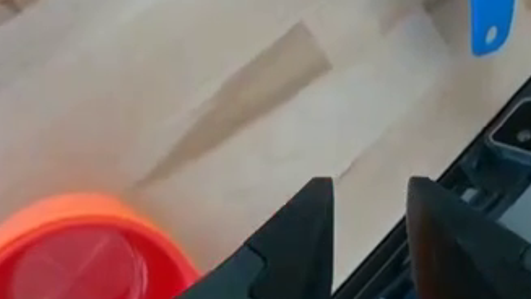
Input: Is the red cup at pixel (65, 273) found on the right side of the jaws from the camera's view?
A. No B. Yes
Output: A
